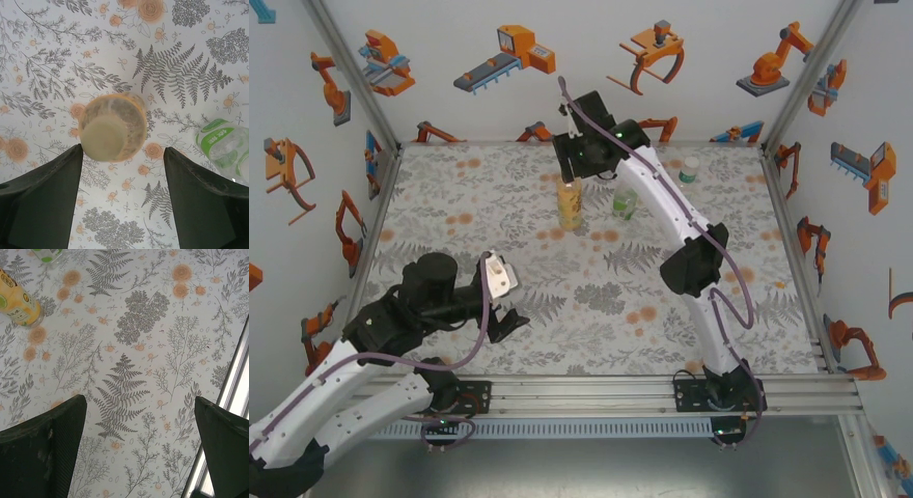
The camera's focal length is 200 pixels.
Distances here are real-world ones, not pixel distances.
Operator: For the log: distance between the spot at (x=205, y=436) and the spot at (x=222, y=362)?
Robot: About 27.3 centimetres apart.
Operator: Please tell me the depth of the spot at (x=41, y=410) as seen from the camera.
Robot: Roughly 39.9 centimetres from the viewpoint.
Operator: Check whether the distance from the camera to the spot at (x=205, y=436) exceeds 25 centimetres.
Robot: No
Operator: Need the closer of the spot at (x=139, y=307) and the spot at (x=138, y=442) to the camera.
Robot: That would be the spot at (x=138, y=442).
